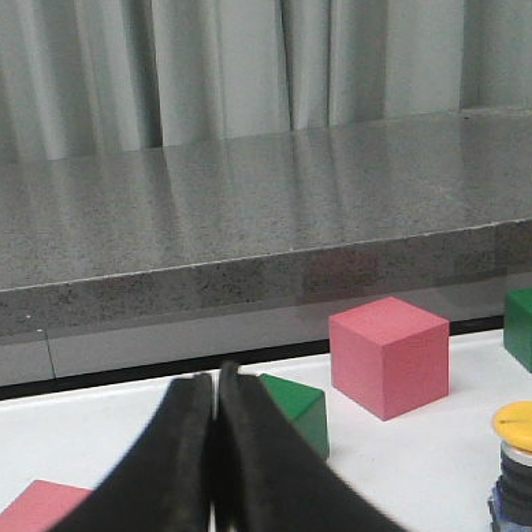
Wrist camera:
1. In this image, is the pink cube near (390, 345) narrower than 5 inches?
yes
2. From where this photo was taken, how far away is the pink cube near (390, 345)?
around 18.0 inches
